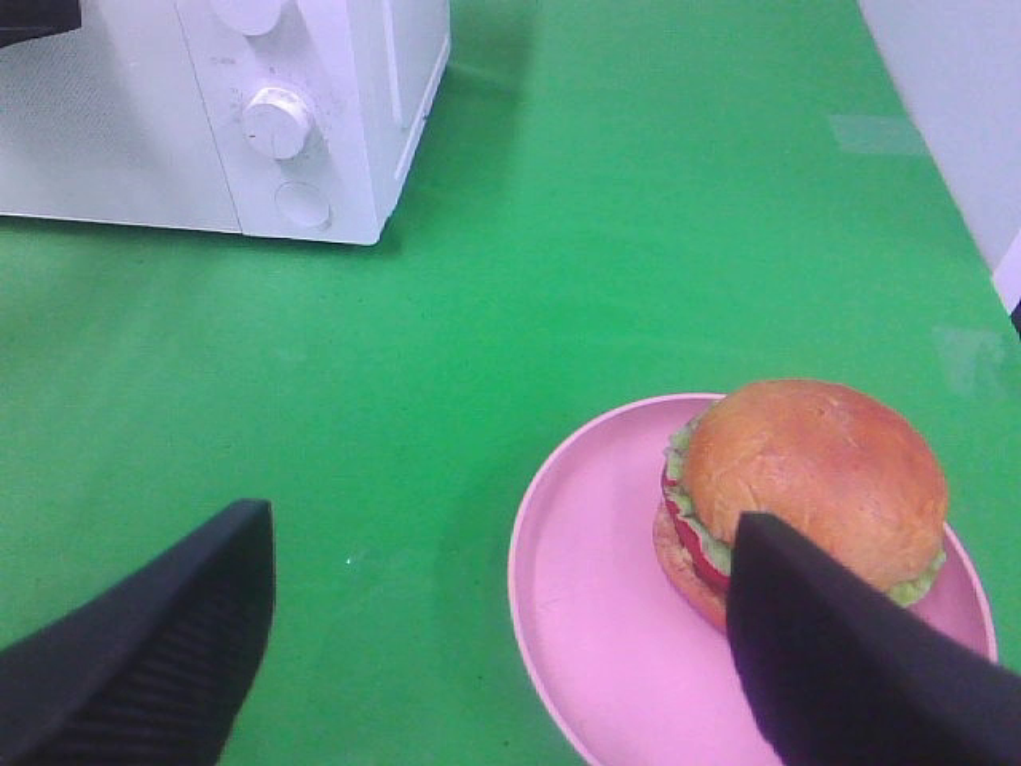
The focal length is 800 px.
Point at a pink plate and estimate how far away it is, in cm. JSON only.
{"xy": [589, 623], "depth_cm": 38.1}
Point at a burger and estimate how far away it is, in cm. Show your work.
Position in the image: (798, 495)
Opposite edges: (655, 518), (943, 478)
Size in pixels = √((943 - 655)² + (518 - 478)²) = 291 px
Physical size ≈ 12.9 cm
Distance = focal length · physical size / size in pixels = 800 · 12.9 / 291 = 35.5 cm
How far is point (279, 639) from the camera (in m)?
0.375
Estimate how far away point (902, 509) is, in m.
0.326
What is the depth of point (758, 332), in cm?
51.1
